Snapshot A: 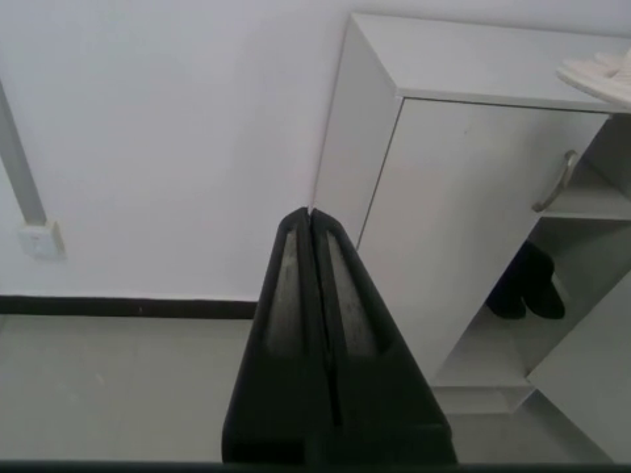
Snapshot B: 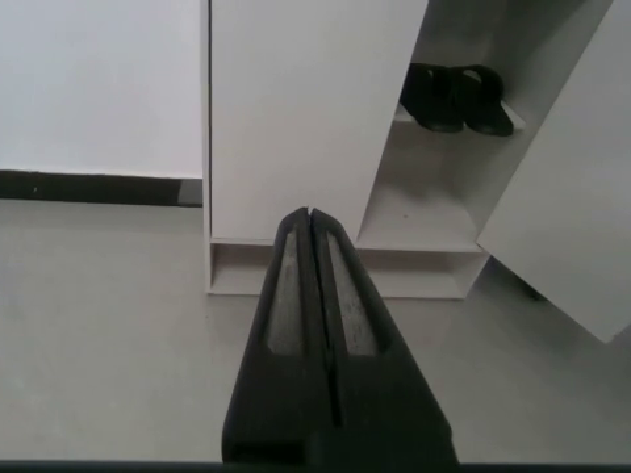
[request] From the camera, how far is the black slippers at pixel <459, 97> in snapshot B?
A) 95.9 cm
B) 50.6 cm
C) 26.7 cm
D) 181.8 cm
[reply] B
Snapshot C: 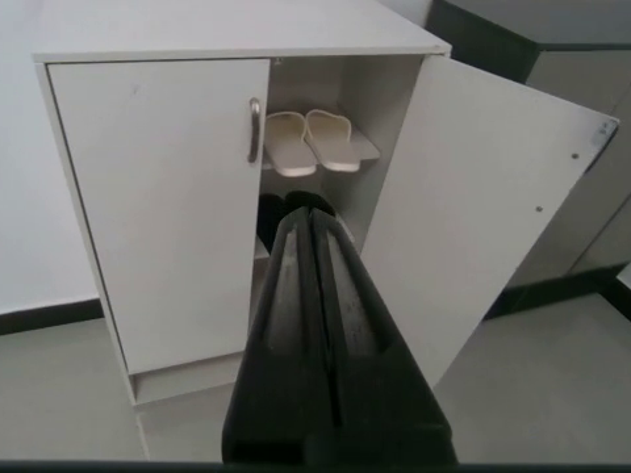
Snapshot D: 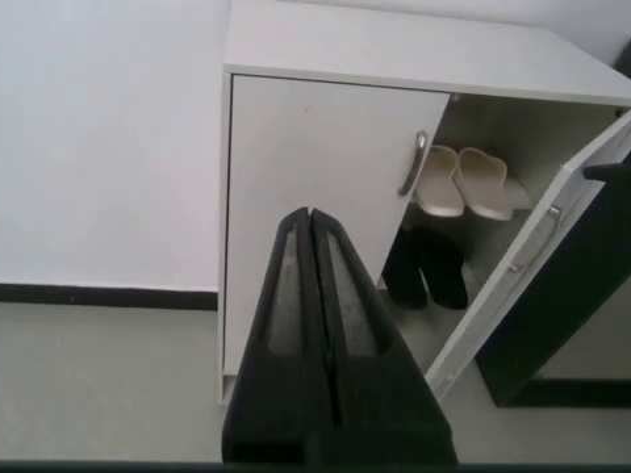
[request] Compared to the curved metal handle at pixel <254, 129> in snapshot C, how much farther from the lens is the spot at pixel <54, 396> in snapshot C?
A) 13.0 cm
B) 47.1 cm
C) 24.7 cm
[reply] C
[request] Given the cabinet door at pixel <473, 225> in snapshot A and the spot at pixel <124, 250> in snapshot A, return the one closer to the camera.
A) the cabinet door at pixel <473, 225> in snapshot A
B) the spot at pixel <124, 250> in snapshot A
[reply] A
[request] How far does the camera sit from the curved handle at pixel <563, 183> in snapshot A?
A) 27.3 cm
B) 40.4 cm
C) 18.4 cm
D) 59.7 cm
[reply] B
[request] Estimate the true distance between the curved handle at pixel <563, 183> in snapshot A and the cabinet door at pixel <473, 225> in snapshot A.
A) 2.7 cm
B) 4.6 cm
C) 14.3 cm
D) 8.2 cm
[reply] D
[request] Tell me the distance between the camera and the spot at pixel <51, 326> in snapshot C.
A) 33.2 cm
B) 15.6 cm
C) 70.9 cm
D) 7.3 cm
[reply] C
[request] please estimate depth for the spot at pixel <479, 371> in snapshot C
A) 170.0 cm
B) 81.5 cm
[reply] B
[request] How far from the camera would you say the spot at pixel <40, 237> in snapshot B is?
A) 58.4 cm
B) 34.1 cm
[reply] A
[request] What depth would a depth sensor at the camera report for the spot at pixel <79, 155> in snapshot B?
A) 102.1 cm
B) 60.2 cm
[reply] B
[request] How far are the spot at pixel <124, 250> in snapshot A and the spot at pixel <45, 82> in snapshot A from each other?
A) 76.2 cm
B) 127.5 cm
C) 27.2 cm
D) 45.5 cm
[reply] C
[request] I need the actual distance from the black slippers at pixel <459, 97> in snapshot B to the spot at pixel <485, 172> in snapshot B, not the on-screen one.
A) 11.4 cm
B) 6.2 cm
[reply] A
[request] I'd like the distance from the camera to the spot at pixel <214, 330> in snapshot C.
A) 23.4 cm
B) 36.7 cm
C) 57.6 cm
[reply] C
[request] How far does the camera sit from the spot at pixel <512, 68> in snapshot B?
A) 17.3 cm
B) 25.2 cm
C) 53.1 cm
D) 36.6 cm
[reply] C
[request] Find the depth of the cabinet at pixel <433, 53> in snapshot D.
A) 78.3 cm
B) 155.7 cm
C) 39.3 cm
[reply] C
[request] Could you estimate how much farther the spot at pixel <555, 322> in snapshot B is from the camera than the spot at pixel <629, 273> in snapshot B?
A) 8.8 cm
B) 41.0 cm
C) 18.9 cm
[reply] C
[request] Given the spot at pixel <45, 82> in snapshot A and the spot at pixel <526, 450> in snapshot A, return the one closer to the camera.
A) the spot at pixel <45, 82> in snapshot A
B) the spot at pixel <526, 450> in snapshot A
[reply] A
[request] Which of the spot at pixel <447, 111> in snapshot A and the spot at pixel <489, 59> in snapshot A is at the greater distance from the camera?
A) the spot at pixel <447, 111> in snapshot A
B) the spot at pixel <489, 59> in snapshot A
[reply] B
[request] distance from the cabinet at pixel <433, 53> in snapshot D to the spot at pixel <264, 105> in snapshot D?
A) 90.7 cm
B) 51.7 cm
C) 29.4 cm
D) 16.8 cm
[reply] D
